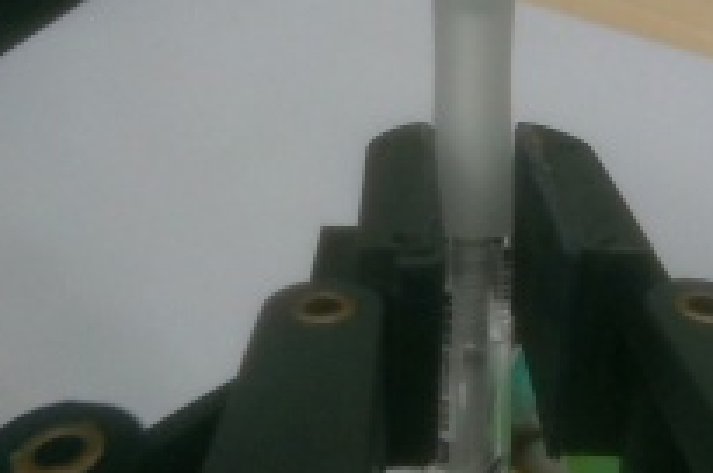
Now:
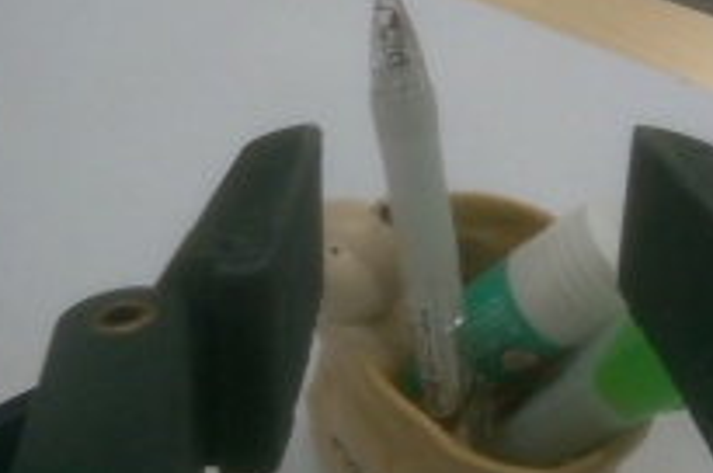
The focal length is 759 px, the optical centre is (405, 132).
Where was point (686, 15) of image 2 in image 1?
out of view
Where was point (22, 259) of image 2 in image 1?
[166, 301]
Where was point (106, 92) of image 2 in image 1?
[223, 140]
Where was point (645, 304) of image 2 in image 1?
on the gripper
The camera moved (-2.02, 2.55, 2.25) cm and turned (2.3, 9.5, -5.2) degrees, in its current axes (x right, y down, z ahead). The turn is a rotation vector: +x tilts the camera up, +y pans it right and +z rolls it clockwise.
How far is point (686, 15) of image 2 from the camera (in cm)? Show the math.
Match in image 1: out of view, so can't triangulate
Estimated depth ≈ 43.3 cm
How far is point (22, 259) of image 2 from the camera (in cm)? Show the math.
Match in image 1: (166, 301)
Lens distortion: small
Without the rotation = (166, 301) rotated by (-2.3, -9.5, 5.2) degrees = (-2, 316)
Disparity in y = 316 - 259 = 57 px
Pixels from centre = 316 - 132 = 184 px
Depth = (focal length × move down - pixels from centre × move ahead) / disparity = (759 × 2.55 - 184 × 2.25) / 57 = (1935.45 - 414) / 57 = 1521.45 / 57 = 26.7 cm
